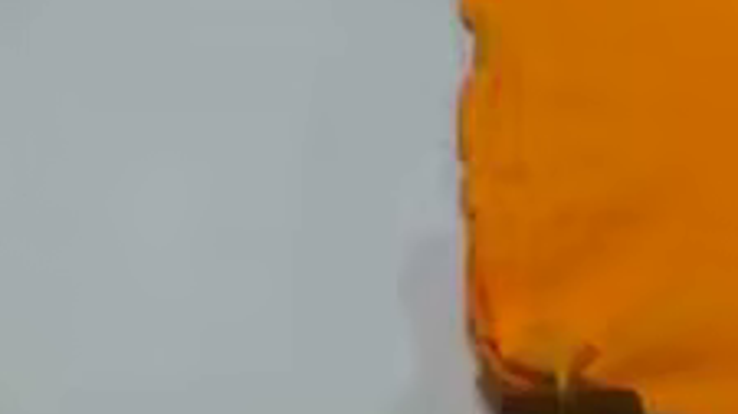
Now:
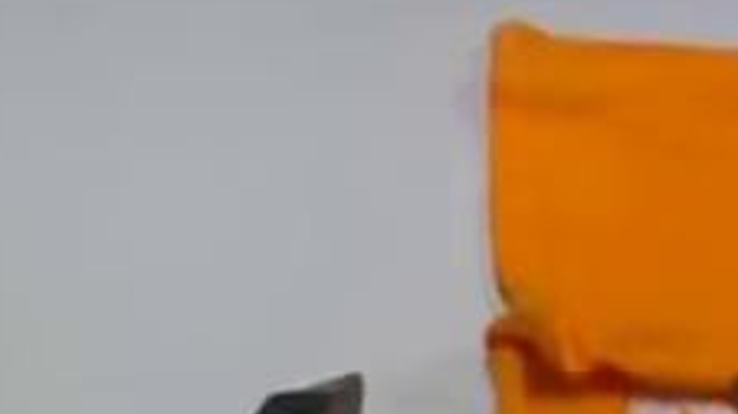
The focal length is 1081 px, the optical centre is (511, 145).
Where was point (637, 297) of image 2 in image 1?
[584, 62]
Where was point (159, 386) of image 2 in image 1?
[214, 115]
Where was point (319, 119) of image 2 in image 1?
out of view
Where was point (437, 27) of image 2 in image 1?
out of view
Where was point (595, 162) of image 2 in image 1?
out of view
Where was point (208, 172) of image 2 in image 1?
out of view
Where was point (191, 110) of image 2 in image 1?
out of view
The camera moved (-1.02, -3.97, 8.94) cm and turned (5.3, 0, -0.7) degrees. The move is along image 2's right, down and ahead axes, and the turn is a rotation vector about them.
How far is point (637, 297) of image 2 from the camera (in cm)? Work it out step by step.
Same point in image 1: (584, 62)
Lens distortion: small
With the camera's turn undone = (584, 62) rotated by (-5.3, 0, 0.7) degrees = (584, 163)
Shift in y = 163 − 297 = -134 px
Pixels from centre = 163 − 145 = 18 px
Depth = (focal length × move down − pixels from centre × move ahead) ÷ shift = (1081 × (-3.97) − 18 × 8.94) ÷ (-134) = (-4291.57 − 160.92) ÷ (-134) = -4452.49 ÷ (-134) = 33.2 cm
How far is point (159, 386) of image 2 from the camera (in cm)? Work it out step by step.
Same point in image 1: (214, 115)
Lens distortion: small
With the camera's turn undone = (214, 115) rotated by (-5.3, 0, 0.7) degrees = (213, 211)
Shift in y = 211 − 386 = -175 px
Pixels from centre = 211 − 145 = 66 px
Depth = (focal length × move down − pixels from centre × move ahead) ÷ shift = (1081 × (-3.97) − 66 × 8.94) ÷ (-175) = (-4291.57 − 590.04) ÷ (-175) = -4881.61 ÷ (-175) = 27.9 cm
